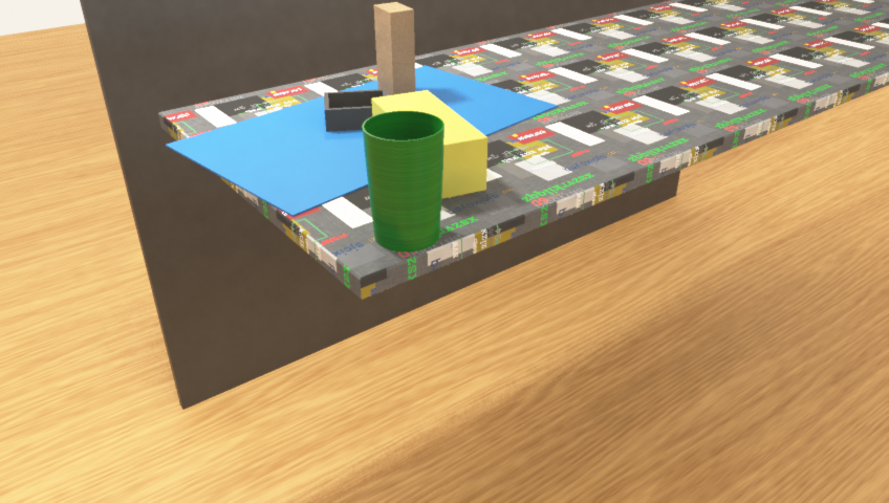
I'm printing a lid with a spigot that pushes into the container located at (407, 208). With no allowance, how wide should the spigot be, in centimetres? 8.1
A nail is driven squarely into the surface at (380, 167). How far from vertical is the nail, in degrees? 88
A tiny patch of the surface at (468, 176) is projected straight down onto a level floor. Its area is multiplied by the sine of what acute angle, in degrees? 0
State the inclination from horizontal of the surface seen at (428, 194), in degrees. 87
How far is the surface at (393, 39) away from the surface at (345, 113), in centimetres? 15.7
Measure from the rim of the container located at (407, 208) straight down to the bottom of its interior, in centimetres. 12.5
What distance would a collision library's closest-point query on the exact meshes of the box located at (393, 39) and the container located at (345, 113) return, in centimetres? 3.3
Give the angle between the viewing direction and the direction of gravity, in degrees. 59
